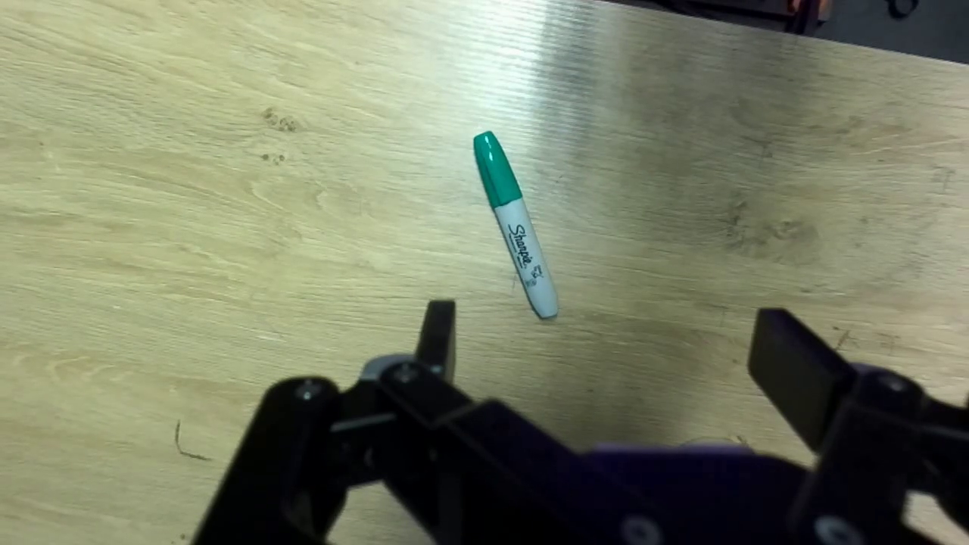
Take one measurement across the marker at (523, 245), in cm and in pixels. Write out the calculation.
Real size ≈ 13.9 cm
Endpoints: (481, 134), (550, 317)
Apparent size = √((550 − 481)² + (317 − 134)²) = 196 px
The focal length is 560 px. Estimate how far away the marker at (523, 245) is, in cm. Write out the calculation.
Distance = focal length × real size ÷ apparent size = 560 × 13.9 ÷ 196 = 39.7 cm
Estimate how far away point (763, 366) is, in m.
0.15
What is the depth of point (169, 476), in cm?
45.4
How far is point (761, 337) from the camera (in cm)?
15.5
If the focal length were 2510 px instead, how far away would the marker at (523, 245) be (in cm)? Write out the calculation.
Distance = focal length × real size ÷ apparent size = 2510 × 13.9 ÷ 196 = 178.0 cm
